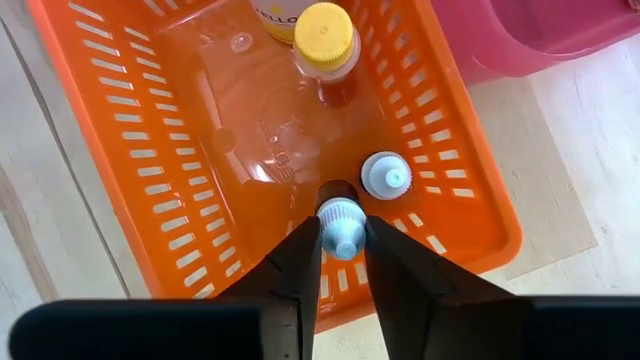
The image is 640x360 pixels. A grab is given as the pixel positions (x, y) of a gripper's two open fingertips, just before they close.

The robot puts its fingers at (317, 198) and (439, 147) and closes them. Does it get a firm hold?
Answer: No

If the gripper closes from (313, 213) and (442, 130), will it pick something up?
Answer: No

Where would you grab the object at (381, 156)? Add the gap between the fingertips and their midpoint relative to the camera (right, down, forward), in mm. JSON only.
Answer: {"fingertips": [[376, 238], [378, 106]], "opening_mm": 55, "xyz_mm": [24, -3, 136]}

